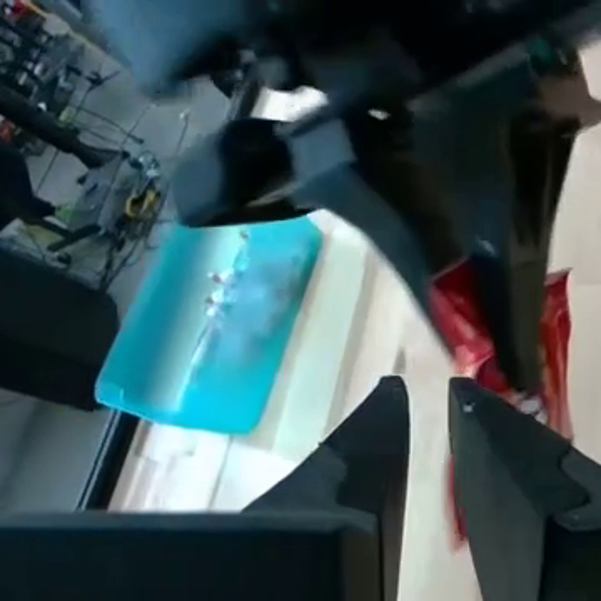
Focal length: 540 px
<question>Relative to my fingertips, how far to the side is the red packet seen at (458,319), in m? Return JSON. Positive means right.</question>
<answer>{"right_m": 0.010}</answer>
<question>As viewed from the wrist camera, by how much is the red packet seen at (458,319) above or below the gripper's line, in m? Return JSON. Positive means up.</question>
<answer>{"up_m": 0.004}</answer>
